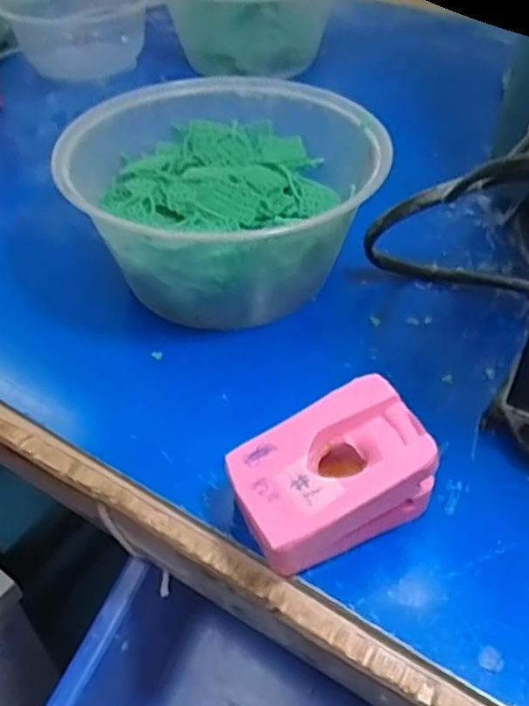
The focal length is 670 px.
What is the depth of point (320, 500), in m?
0.235
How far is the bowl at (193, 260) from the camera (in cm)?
37.0
